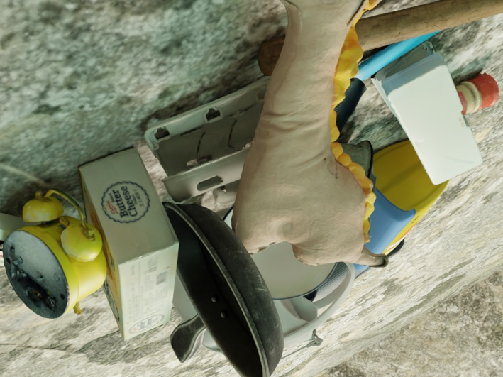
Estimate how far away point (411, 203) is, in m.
0.871
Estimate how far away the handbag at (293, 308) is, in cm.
75.7
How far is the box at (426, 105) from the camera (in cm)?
72.6
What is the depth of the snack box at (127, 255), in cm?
64.2
